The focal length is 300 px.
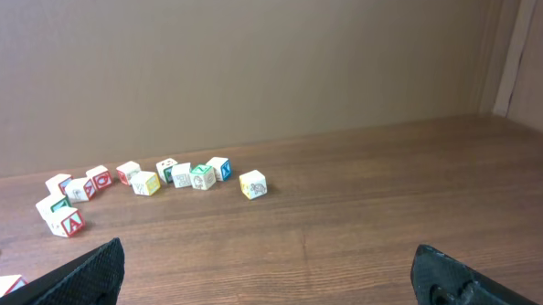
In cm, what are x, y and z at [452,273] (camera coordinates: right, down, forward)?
(4.6, 3.1, 7.5)

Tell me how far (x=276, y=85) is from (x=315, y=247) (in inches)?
13.72

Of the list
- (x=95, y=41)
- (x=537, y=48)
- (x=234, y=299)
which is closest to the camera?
(x=234, y=299)

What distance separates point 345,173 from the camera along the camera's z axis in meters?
0.491

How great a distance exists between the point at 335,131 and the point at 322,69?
0.138 meters

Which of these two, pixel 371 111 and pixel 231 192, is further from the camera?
pixel 371 111

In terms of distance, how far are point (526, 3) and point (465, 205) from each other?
461 millimetres

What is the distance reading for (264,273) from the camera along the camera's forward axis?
323 millimetres

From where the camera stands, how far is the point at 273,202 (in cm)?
43.8

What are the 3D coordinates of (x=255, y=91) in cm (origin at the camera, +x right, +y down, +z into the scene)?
(-3.2, -12.2, 59.5)

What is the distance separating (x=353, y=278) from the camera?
0.999 feet

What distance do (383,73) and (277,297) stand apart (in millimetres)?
488

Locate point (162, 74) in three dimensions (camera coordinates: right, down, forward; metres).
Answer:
(-0.209, -0.150, 0.562)

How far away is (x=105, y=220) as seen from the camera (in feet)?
1.450

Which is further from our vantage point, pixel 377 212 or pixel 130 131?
pixel 130 131

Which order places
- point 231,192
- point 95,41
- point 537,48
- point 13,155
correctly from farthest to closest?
point 13,155 > point 537,48 > point 95,41 > point 231,192

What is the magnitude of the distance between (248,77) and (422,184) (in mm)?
362

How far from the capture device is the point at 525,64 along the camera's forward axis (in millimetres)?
592

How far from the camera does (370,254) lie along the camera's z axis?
0.332 m

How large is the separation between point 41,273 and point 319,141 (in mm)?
488

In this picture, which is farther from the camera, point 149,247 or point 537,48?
point 537,48

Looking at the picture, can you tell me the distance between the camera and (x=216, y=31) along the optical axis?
0.538m

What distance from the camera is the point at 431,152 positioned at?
52.1 cm
